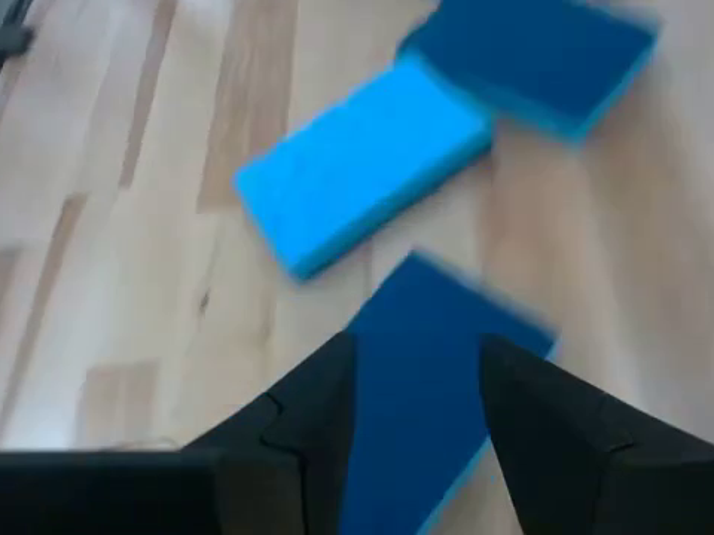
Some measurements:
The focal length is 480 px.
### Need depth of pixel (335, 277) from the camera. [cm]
20.9

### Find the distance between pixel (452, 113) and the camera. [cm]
21.2

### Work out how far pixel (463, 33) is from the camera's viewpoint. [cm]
24.0

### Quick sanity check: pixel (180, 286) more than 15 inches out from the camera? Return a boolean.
false

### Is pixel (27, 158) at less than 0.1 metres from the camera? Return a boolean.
false

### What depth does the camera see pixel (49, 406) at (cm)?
22.1

